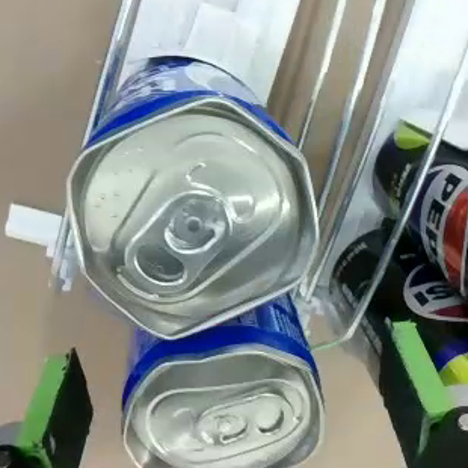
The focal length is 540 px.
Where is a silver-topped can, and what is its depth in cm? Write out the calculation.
Location: (195, 210)
Opposite edges: (96, 284), (275, 125)
Size in pixels = sqrt((275 - 96)^2 + (284 - 125)^2) = 239 px
Physical size: about 4.9 cm
Depth = focal length * physical size / size in pixels = 540 * 4.9 / 239 = 11.1 cm
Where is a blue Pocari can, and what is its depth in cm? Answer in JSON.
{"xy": [222, 402], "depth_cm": 12.2}
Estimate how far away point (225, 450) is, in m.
0.128
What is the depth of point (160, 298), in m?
0.111
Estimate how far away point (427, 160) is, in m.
0.190
